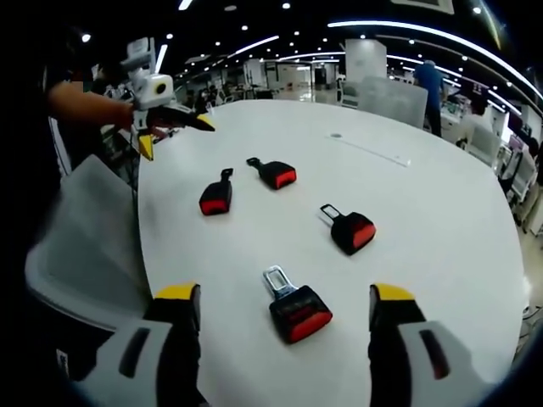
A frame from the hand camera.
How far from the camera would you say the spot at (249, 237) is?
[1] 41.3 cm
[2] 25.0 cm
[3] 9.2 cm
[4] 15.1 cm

2

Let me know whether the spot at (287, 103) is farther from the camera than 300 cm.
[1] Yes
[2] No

2

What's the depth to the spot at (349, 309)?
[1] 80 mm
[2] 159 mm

2

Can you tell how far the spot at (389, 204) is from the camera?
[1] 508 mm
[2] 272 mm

2

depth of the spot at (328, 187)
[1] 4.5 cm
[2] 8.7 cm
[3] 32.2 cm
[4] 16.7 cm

3

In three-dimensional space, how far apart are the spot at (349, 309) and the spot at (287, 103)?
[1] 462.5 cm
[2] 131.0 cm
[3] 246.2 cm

2

